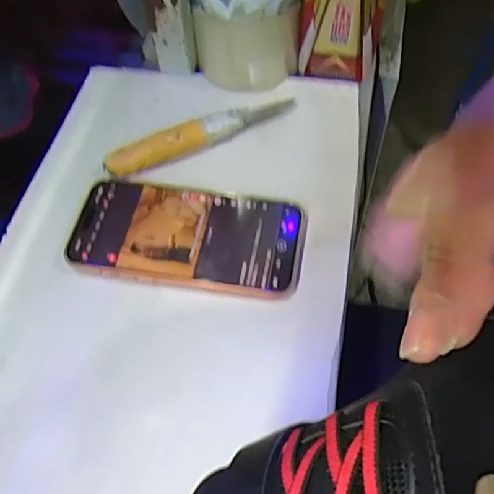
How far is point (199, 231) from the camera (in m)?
0.35
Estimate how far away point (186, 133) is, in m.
0.40
